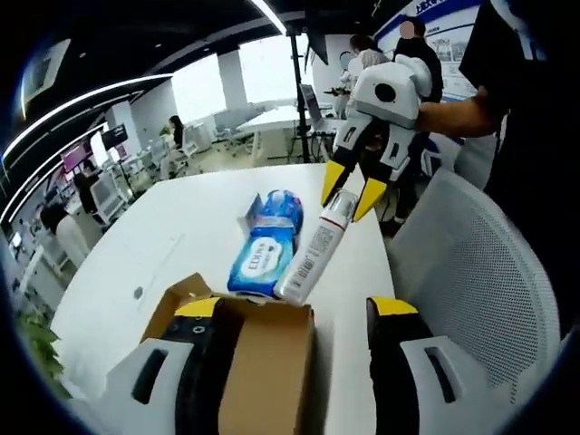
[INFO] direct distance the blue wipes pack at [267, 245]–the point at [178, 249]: 0.28 m
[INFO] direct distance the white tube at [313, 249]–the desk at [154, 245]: 0.58 m
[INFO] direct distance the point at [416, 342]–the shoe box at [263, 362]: 0.27 m
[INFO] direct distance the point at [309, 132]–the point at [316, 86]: 3.79 m
